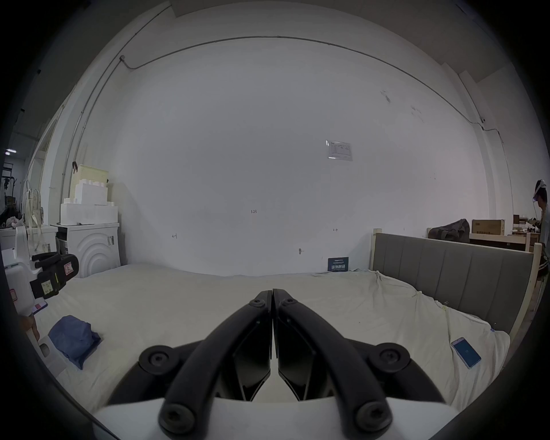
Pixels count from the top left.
The camera is separated from the spot at pixel x=184, y=226 by 112.5 cm.
The depth of the spot at pixel x=163, y=99 is 108.9 cm.
Looking through the camera, the spot at pixel x=319, y=221 is about 116.4 cm away.
Measured from the camera, the spot at pixel x=154, y=190 is 111.2 cm away.
The straight-line distance between the spot at pixel x=319, y=221 and the spot at pixel x=345, y=206 is 24.8 cm.
The spot at pixel x=250, y=142 sits 113.8 cm from the camera.
The 3D distance between the spot at pixel x=182, y=258 and the spot at pixel x=250, y=142 comes to 103.9 cm.
